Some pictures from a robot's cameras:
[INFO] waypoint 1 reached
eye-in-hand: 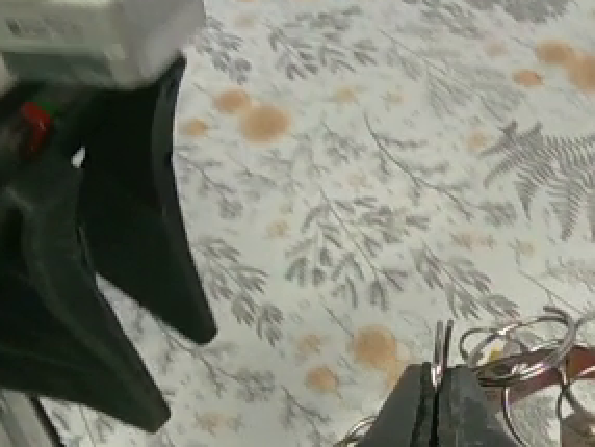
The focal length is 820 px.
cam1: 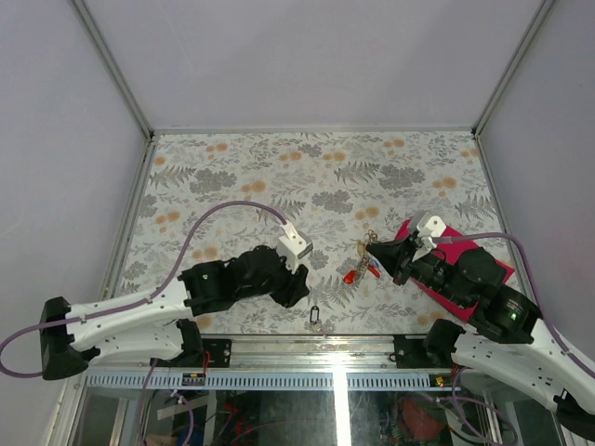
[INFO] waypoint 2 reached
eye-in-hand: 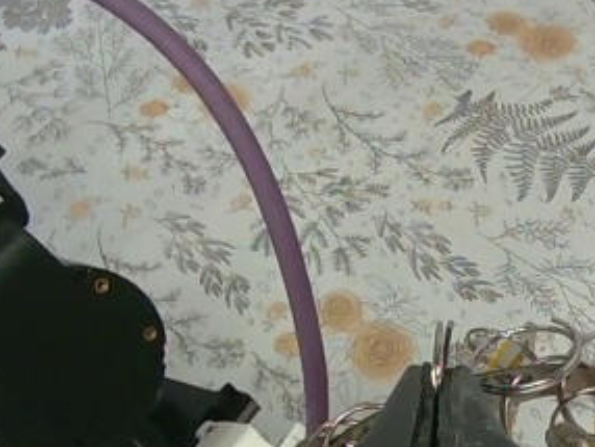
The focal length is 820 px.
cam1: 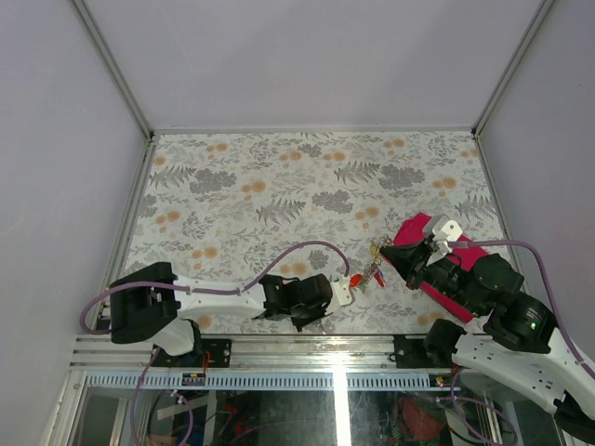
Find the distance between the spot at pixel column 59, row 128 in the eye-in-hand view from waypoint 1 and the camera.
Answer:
25.8 centimetres.
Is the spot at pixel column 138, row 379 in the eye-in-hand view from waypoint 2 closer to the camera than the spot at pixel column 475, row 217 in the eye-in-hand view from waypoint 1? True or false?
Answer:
True.
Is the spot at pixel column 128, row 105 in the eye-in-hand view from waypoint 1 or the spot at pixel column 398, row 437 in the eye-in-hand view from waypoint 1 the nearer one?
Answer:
The spot at pixel column 398, row 437 in the eye-in-hand view from waypoint 1.
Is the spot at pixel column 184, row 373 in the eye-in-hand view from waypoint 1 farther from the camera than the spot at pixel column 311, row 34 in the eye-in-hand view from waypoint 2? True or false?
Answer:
False.
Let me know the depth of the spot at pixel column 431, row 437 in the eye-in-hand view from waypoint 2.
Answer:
10.7 centimetres.
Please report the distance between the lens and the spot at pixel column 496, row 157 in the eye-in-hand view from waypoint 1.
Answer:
58.5 centimetres.
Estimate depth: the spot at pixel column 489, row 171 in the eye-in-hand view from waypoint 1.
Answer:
57.7 centimetres.
